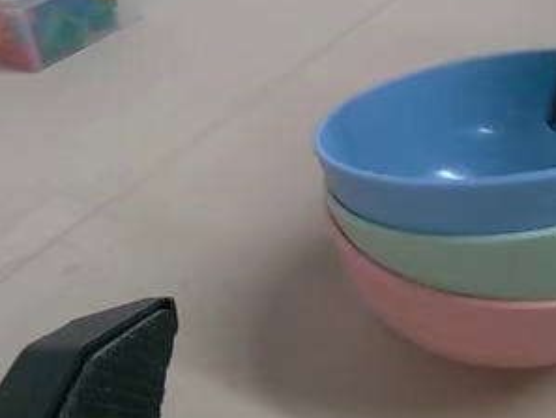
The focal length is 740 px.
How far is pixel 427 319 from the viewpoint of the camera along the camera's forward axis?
0.775ft

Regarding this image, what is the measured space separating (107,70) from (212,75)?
0.268 feet

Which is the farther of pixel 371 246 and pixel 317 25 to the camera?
pixel 317 25

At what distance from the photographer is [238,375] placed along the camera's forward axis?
0.909ft

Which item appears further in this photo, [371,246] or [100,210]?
[100,210]

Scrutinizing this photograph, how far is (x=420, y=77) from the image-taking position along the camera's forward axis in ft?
0.991

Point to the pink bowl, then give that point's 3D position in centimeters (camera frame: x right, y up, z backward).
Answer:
(498, 327), at (6.9, -3.7, -22.4)

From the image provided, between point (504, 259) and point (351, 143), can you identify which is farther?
point (351, 143)

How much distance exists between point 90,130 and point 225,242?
6.75 inches

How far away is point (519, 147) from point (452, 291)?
0.318ft

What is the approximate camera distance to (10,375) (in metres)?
0.076

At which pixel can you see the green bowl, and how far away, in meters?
(545, 250), 0.204 meters

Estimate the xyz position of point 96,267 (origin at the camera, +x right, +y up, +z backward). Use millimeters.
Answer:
(-84, -28, -355)

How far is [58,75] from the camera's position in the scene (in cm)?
55.9

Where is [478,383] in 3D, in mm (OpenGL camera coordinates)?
(70, -61, -252)

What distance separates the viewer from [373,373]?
0.265 metres

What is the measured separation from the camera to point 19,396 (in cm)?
7.2

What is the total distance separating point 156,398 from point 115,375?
0.015 metres

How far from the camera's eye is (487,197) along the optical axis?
20.2cm
